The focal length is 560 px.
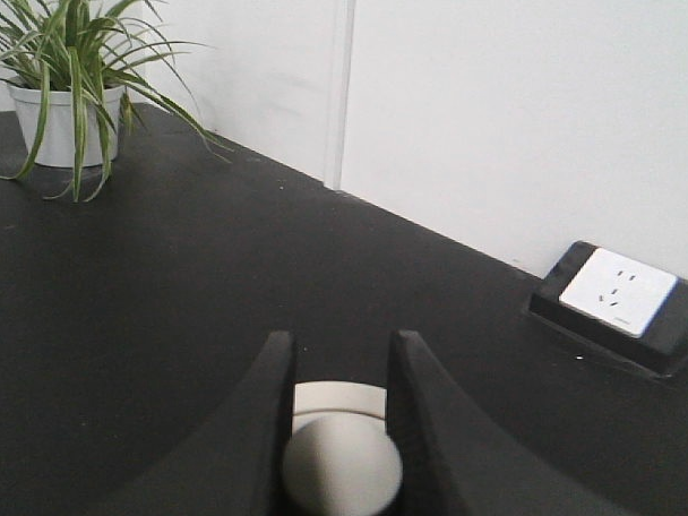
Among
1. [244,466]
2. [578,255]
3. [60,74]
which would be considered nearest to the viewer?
[244,466]

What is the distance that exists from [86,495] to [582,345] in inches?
18.54

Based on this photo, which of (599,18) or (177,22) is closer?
(599,18)

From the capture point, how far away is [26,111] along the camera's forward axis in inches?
35.04

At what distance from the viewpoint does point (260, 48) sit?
3.389 ft

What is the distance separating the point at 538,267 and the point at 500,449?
2.248 feet

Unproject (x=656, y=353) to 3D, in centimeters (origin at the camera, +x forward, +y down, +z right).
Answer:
(55.3, 9.2, 30.2)

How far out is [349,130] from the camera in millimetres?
916

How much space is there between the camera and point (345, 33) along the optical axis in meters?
0.863

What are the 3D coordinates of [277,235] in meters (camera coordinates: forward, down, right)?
(0.771, -0.031, -0.092)

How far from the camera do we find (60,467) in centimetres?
39.6

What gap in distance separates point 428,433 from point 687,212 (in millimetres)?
610

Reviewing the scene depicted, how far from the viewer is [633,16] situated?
568 millimetres

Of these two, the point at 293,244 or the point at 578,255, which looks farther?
the point at 293,244

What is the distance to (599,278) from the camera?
61.7 centimetres

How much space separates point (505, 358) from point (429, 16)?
466 mm

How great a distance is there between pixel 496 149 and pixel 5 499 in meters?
0.624

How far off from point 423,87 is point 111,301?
49.7 cm

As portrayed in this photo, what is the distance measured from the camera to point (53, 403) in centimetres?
45.1

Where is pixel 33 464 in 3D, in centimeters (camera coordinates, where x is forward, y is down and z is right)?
(39.6, 14.3, -21.5)

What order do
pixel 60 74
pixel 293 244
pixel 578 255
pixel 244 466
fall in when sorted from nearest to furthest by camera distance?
1. pixel 244 466
2. pixel 578 255
3. pixel 293 244
4. pixel 60 74

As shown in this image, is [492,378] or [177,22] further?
[177,22]

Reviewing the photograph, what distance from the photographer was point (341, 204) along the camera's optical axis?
2.940ft
